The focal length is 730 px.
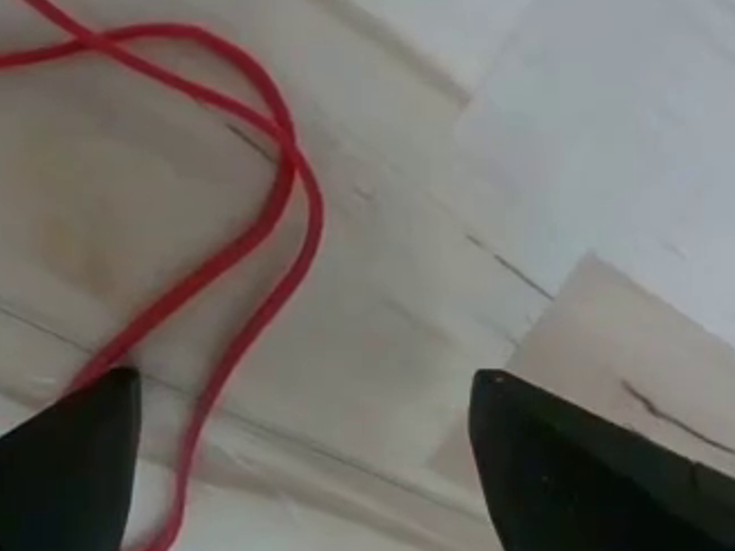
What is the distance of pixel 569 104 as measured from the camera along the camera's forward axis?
112 millimetres

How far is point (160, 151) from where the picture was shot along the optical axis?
9.7 centimetres

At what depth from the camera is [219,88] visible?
9.7 cm

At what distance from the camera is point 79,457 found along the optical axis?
0.074m

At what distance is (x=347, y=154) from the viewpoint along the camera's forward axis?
0.105 meters

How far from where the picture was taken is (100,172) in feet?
0.313

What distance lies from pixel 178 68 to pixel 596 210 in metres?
0.066

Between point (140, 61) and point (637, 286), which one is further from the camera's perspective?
point (637, 286)

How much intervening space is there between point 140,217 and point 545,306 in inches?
2.55

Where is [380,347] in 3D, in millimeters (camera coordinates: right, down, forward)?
(2, 11, 117)

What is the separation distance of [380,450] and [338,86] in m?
0.059

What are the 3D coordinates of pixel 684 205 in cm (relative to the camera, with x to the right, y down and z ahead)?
(4.8, -1.1, 12.3)

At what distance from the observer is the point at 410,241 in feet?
0.368

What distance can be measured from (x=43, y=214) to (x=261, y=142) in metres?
0.032

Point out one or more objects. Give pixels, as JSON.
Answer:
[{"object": "red rubber band", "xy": [288, 142]}]

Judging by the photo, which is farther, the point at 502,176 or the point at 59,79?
the point at 502,176

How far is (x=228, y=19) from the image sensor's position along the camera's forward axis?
0.094 meters

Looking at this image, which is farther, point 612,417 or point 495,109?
point 612,417
